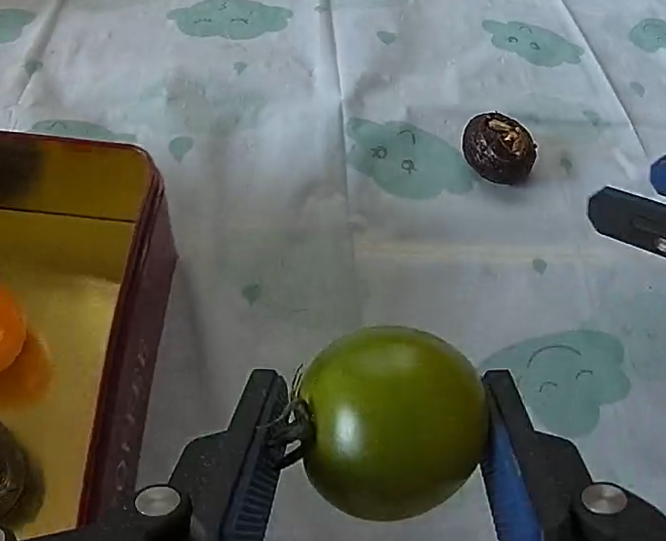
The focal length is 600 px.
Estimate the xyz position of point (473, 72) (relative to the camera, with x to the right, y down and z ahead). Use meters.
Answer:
(0.079, -0.112, 0.319)

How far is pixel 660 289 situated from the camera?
0.814 feet

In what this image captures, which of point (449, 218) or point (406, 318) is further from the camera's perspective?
point (449, 218)

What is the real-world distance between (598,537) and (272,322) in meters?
0.17

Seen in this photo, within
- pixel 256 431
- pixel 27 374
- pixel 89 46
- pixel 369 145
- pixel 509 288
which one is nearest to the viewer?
pixel 256 431

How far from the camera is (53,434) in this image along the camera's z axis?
190 millimetres

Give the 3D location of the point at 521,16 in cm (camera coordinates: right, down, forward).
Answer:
(12.5, -17.1, 36.1)

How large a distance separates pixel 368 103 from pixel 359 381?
0.22 meters

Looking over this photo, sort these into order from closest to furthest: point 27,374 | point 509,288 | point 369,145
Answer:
point 27,374, point 509,288, point 369,145

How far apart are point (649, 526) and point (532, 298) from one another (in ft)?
0.60

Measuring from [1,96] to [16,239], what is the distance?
9.9 centimetres

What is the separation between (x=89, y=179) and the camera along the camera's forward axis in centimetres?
21.3

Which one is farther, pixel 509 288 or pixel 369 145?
pixel 369 145

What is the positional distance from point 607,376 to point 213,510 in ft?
0.64

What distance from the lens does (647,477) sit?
19.9 cm

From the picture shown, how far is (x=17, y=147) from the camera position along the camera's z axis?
20.0cm

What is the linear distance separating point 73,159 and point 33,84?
11.4 cm

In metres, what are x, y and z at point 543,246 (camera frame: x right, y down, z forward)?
(0.093, -0.010, 0.255)

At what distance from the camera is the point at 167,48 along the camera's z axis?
0.30 m

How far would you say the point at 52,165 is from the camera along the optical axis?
0.683 ft

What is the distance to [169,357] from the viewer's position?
0.21m

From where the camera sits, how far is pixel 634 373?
224 millimetres

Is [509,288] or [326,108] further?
[326,108]
